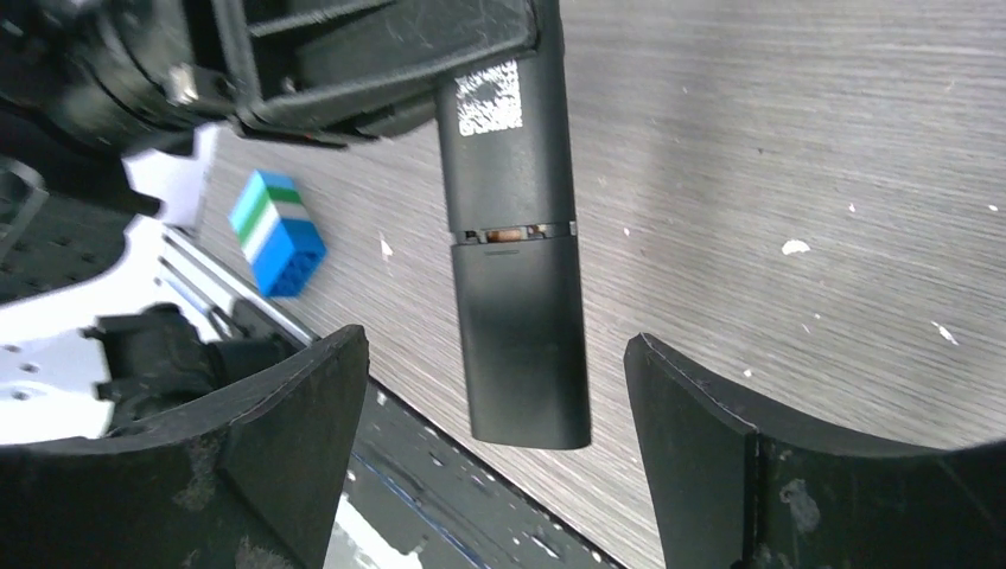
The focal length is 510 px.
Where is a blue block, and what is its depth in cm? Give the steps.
Position in the image: (284, 266)
Endpoints: (263, 295), (312, 224)
Apparent size = √((312 − 263)² + (295 − 224)²) = 86 px
True size ≈ 7.5 cm
Distance = focal length × true size / apparent size = 510 × 7.5 / 86 = 44.5 cm
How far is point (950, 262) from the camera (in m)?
0.202
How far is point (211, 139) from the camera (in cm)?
58.0
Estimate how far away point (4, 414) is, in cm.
30.1
